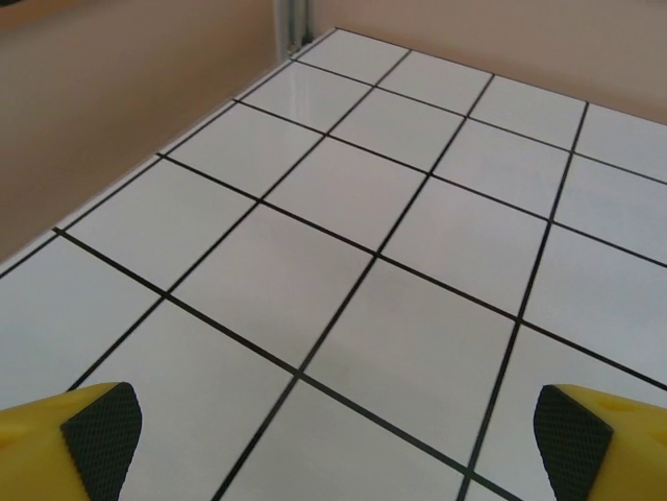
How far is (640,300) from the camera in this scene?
0.891ft

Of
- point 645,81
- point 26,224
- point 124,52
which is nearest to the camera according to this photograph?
point 26,224

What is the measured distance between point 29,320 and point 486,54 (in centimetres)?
48.7

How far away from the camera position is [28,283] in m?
0.263

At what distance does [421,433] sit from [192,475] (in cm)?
11.6

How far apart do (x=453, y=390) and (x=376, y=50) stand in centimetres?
40.4

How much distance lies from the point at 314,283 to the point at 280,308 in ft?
0.092

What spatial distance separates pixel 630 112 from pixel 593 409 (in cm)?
46.7

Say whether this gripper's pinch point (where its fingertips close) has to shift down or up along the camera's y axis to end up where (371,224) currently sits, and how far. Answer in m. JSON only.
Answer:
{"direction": "up", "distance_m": 0.055}

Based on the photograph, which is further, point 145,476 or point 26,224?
point 26,224

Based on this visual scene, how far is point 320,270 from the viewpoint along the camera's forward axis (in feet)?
0.913

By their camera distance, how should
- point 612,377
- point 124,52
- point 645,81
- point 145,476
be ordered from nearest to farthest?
point 145,476 < point 612,377 < point 124,52 < point 645,81

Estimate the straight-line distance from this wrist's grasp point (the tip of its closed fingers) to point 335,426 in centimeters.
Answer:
13.3

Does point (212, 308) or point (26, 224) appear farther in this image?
point (26, 224)

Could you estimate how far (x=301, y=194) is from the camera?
32.5 cm

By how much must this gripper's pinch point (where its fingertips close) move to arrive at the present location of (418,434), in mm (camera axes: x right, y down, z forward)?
(44, 60, 120)

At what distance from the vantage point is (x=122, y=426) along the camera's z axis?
88mm

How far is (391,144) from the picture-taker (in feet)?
1.209

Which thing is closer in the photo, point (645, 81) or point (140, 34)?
point (140, 34)

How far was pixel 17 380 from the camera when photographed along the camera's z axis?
0.223m

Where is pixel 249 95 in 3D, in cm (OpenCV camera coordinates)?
(-8.2, -15.7, 41.1)

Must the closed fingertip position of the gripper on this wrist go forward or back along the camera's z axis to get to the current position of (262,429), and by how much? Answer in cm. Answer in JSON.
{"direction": "forward", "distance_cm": 11.9}

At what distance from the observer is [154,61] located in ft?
1.185

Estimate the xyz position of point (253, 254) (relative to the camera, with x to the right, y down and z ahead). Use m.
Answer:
(-0.054, 0.001, 0.285)

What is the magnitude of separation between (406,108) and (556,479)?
373 millimetres

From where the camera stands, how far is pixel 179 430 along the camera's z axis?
0.690ft

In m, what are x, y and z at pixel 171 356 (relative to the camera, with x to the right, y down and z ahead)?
(-0.092, 0.059, 0.236)
